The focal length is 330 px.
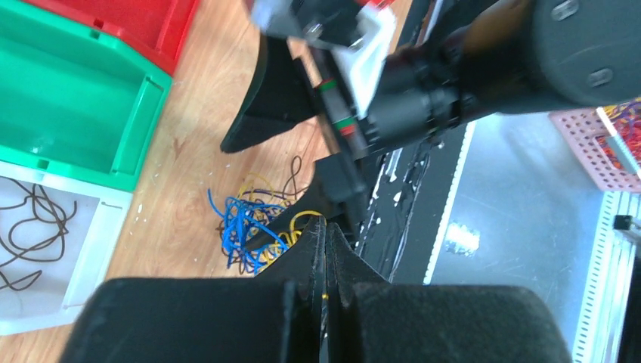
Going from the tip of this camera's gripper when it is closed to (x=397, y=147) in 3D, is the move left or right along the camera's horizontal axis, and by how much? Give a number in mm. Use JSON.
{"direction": "right", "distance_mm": 42}

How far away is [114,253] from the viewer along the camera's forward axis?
0.329 meters

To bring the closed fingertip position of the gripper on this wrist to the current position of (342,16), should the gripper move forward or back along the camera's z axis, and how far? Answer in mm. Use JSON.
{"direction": "back", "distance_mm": 32}

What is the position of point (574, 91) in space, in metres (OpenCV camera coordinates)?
(0.090, -0.034, 0.116)

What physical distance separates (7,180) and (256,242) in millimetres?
268

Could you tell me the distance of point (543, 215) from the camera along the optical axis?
55.3cm

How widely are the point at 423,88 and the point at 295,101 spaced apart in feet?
0.322

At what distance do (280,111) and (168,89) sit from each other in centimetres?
15.6

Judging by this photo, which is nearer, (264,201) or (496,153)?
(264,201)

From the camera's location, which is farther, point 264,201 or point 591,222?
point 591,222

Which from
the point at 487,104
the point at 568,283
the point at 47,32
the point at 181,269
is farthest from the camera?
the point at 568,283

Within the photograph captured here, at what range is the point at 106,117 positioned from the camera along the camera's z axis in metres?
0.330

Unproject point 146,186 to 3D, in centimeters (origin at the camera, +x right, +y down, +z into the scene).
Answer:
(-19.0, 0.2, 34.2)

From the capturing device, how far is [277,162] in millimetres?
394

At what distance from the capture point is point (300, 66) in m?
0.217

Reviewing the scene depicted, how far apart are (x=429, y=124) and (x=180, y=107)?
284mm

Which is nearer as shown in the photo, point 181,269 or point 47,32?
point 47,32

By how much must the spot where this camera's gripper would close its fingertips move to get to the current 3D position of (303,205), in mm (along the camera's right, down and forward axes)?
(-12, -7, 29)

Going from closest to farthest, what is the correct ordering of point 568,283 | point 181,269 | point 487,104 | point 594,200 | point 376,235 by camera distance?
1. point 487,104
2. point 181,269
3. point 376,235
4. point 568,283
5. point 594,200

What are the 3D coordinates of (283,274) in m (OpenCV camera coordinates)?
(-0.011, 0.023, 0.082)

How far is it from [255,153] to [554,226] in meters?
0.522

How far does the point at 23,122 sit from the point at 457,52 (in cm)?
37.9

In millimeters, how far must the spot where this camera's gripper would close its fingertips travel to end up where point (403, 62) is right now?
102

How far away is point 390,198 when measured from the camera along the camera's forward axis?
0.449 metres

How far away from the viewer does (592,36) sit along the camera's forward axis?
111 millimetres

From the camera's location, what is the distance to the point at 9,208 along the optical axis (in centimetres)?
29.7

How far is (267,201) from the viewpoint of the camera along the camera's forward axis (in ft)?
1.263
